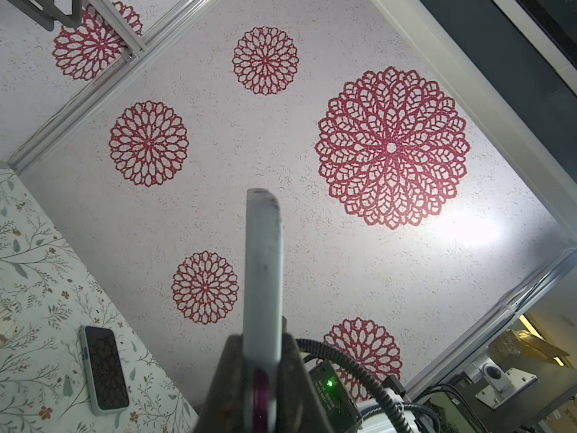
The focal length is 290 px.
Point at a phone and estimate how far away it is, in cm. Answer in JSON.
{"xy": [100, 356], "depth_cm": 52.7}
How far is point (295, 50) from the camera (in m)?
0.744
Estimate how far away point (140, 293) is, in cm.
73.6
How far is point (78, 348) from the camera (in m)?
0.510
